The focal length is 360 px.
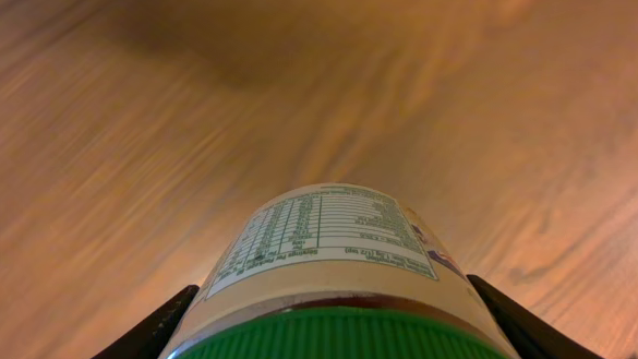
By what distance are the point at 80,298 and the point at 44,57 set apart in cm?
15.9

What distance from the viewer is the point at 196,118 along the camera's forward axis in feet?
0.82

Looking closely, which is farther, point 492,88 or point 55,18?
point 492,88

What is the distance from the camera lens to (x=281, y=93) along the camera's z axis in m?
0.26

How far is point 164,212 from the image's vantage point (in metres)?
0.25

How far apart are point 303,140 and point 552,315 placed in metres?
0.31

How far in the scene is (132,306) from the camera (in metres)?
0.25

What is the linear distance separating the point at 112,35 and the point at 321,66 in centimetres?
14.1

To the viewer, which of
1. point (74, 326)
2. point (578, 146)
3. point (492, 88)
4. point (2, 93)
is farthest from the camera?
point (578, 146)

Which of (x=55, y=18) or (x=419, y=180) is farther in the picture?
(x=419, y=180)

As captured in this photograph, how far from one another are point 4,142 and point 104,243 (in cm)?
8.5

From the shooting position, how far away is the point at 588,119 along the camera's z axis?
1.105 feet

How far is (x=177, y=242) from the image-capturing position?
25.3 centimetres

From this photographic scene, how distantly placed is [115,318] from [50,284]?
46mm

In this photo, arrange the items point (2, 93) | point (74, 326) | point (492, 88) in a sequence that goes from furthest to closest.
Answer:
point (492, 88)
point (74, 326)
point (2, 93)

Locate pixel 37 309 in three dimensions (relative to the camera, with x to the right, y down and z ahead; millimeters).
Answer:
(-186, 86, 235)

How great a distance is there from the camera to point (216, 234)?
260mm

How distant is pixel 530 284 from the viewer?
0.34m

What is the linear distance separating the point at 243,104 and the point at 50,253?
16.2cm

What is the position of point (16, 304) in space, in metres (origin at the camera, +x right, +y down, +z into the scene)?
(-0.197, 0.082, 0.232)

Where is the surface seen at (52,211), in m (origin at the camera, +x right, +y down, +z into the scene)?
(-0.174, 0.021, 0.232)

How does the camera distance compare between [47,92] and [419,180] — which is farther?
[419,180]

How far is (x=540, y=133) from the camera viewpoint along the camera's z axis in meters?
0.32
